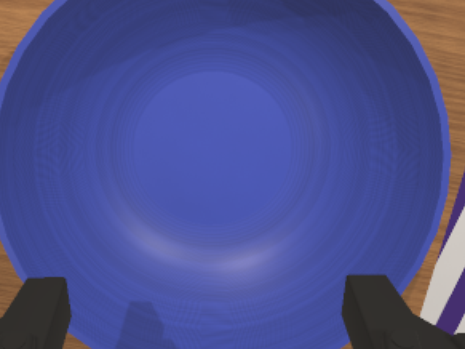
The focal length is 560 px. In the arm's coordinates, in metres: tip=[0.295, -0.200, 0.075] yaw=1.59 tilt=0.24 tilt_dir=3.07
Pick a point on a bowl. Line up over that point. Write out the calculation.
Bowl: at (218, 154)
Going straight down, the gripper lands at: (195, 161)
Offset right in the picture ≈ 0.011 m
Offset up in the picture ≈ 0.003 m
Picture right, in the arm's axes = (cos(yaw), sin(yaw)) = (cos(1.59), sin(1.59)) = (-0.019, 1.000)
Picture up, in the arm's axes = (-sin(yaw), cos(yaw)) = (-1.000, -0.019)
Move = offset right * picture right + offset up * picture up = 0.011 * (-0.019, 1.000) + 0.003 * (-1.000, -0.019) = (-0.003, 0.011) m
Goal = tip + move = (0.295, -0.200) + (-0.003, 0.011) = (0.292, -0.189) m
Length of the move = sqrt((-0.003)^2 + 0.011^2) = 0.011 m
Already lined up (within 0.02 m)? 0.011 < 0.02, so yes
